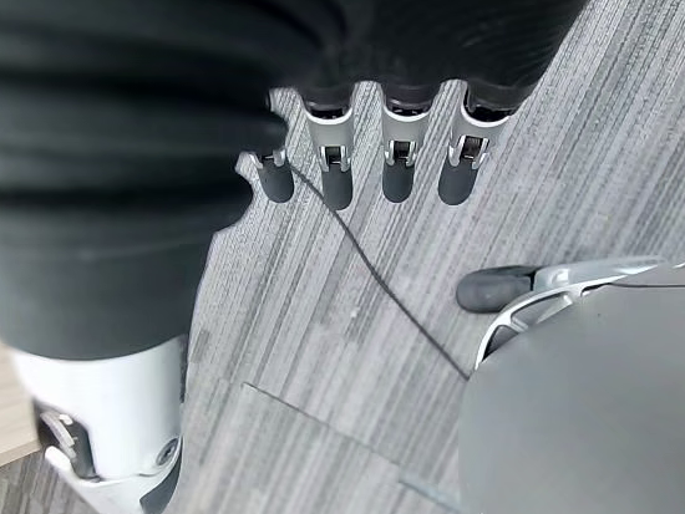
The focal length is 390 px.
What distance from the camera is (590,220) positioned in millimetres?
559

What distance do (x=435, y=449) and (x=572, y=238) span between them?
37.3 centimetres

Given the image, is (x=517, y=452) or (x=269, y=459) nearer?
(x=517, y=452)

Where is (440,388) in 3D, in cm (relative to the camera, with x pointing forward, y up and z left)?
(60.2, -20.6, -15.1)

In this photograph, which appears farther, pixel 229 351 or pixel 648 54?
pixel 229 351

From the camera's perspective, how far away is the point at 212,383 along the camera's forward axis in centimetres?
68.6

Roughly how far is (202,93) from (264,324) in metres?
0.634

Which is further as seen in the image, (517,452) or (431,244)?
(431,244)

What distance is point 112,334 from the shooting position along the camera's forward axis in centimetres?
6.1

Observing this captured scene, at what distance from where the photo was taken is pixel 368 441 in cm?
62.7

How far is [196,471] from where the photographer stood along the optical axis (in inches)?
27.43

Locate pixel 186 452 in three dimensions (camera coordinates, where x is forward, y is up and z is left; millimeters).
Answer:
(700, -371, 296)

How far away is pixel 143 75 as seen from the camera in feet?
0.159

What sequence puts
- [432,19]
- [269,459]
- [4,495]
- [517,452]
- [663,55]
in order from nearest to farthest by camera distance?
[432,19] < [517,452] < [663,55] < [269,459] < [4,495]

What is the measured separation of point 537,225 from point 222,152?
0.588 meters

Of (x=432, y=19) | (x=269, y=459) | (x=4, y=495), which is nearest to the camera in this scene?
(x=432, y=19)

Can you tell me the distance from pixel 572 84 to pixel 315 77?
0.605m

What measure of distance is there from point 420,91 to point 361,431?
0.612m

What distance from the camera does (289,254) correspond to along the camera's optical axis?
0.652m

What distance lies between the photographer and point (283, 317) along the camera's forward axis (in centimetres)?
65.5

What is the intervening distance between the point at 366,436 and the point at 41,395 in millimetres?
630

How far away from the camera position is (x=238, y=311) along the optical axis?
0.672 metres

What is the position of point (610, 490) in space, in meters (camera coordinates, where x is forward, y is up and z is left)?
(0.131, -0.079, -0.091)
